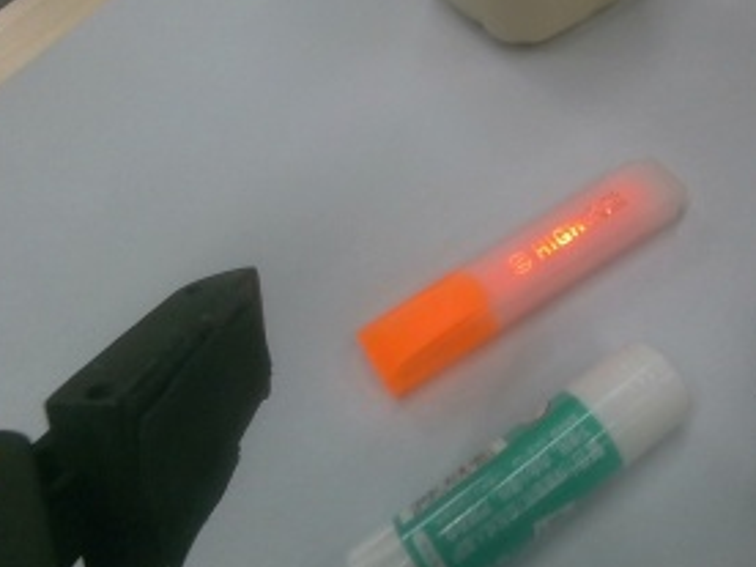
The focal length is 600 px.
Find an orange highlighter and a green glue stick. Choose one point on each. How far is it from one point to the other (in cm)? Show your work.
Orange highlighter: pixel (614, 215), depth ≈ 19.8 cm
Green glue stick: pixel (469, 524), depth ≈ 14.4 cm
Offset in the image plane ≈ 9.3 cm
Depth offset = 19.8 − 14.4 = 5.4 cm
Distance = √(offset in the image plane² + depth offset²) = √(9.3² + 5.4²) = 10.8 cm
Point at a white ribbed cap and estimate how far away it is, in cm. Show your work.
Pixel: (634, 393)
Edge pixels: (606, 360), (663, 434)
Size in the image = √((663 − 606)² + (434 − 360)²) = 93 px
Real size ≈ 2.5 cm
Depth = focal length × real size ÷ size in the image = 600 × 2.5 ÷ 93 = 16.1 cm
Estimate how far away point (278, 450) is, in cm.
18.5
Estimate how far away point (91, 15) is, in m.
0.315
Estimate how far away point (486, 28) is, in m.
0.261
